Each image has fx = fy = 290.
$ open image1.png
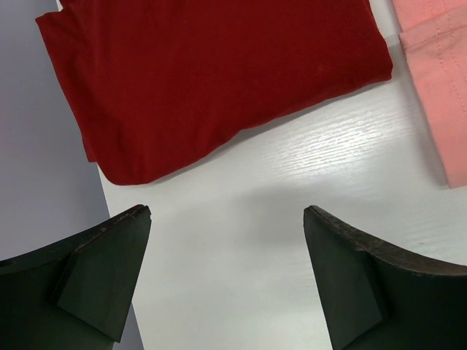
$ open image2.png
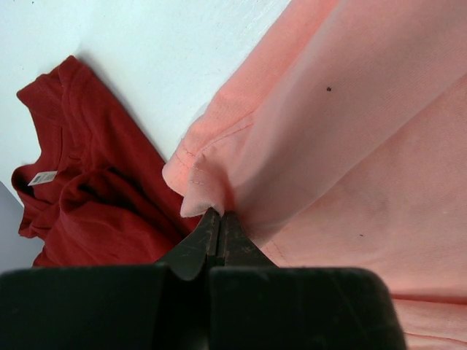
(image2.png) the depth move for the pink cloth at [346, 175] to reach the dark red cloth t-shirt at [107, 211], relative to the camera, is farther
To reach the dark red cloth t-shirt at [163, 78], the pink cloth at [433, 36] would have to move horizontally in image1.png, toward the left.
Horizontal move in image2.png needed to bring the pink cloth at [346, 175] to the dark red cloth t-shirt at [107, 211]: left.
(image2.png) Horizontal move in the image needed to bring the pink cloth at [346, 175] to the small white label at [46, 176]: left.
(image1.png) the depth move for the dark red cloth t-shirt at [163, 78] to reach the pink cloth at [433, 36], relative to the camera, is closer
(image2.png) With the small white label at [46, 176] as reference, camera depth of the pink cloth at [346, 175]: closer.
